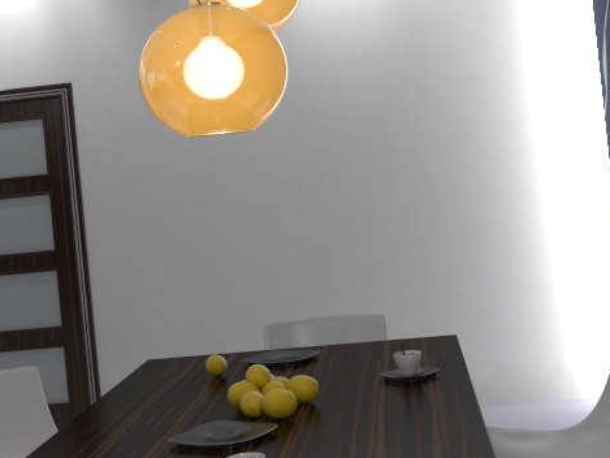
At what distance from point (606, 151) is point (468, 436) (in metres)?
4.11

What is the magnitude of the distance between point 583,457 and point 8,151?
4256mm

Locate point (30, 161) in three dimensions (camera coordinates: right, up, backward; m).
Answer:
(-1.63, 0.40, -6.78)

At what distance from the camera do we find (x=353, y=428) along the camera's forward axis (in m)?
2.85

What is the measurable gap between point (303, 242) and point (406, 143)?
814 mm

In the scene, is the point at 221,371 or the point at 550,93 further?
the point at 550,93

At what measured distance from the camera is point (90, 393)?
6780 mm

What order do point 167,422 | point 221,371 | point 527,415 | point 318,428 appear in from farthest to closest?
point 527,415 > point 221,371 > point 167,422 > point 318,428

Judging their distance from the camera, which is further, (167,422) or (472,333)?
(472,333)

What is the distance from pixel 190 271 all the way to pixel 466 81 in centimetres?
192

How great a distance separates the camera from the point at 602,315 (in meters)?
6.52

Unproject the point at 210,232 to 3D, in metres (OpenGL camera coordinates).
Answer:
(-0.55, -0.02, -6.68)

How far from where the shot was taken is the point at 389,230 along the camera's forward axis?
21.6 ft

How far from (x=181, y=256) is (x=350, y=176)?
3.56 feet

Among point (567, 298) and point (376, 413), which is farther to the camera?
point (567, 298)

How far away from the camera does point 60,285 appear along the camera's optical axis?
678 cm

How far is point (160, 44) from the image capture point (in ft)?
8.57

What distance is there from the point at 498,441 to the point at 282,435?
116 cm

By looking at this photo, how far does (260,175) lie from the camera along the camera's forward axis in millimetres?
6633

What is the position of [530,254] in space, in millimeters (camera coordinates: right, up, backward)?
(1259, -138, -6534)

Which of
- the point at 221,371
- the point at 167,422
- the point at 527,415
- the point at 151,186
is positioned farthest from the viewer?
the point at 151,186

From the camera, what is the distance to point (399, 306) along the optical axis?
661 centimetres

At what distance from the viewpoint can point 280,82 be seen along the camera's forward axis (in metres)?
2.67
